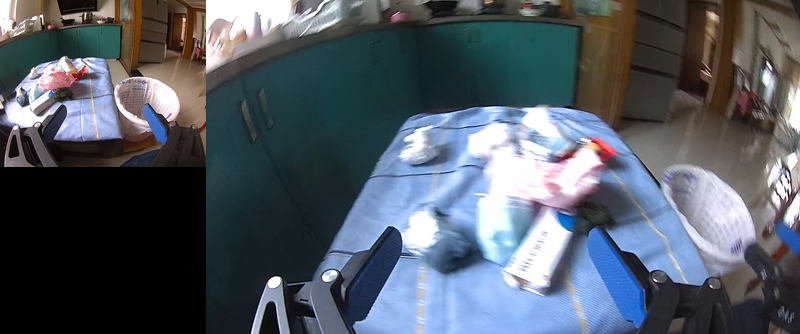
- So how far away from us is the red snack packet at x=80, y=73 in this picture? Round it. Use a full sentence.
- The distance from the camera to the red snack packet at x=80, y=73 comes out to 15 inches.
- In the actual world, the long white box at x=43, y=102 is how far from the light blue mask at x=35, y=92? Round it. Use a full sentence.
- The distance from the long white box at x=43, y=102 to the light blue mask at x=35, y=92 is 2 inches.
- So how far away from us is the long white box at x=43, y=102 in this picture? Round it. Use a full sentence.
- The long white box at x=43, y=102 is at a depth of 10 inches.
